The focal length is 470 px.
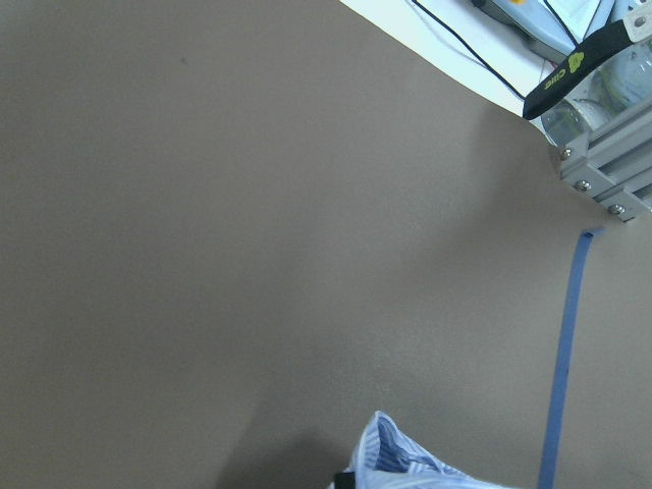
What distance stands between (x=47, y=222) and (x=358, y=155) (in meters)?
0.164

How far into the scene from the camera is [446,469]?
7.85 inches

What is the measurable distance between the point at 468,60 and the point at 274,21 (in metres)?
0.307

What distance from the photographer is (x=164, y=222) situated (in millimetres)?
222

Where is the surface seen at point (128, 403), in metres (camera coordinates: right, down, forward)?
(-0.079, 0.063, 0.190)

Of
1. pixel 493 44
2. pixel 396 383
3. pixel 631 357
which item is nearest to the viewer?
pixel 396 383

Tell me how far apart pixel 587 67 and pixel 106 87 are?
29.5cm

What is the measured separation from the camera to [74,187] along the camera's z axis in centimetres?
21.2

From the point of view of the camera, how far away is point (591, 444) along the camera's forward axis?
0.266m

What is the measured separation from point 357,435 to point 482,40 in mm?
493

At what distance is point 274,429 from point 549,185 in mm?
250

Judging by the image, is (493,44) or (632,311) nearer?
(632,311)

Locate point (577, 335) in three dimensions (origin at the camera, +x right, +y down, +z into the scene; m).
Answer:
(0.155, 0.055, 0.293)

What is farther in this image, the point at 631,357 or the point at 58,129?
the point at 631,357

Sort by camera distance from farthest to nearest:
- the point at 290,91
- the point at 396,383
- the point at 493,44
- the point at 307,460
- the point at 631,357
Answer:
the point at 493,44, the point at 631,357, the point at 290,91, the point at 396,383, the point at 307,460

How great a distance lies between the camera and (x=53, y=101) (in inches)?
8.77

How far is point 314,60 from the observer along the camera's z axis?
29.4 centimetres

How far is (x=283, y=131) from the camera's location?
10.48 inches

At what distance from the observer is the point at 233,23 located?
0.281 metres

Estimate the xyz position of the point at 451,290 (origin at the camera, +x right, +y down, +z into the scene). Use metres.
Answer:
(0.071, 0.025, 0.269)

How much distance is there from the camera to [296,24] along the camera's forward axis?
0.299 metres

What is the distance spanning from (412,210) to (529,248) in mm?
86

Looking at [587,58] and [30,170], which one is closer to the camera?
[30,170]
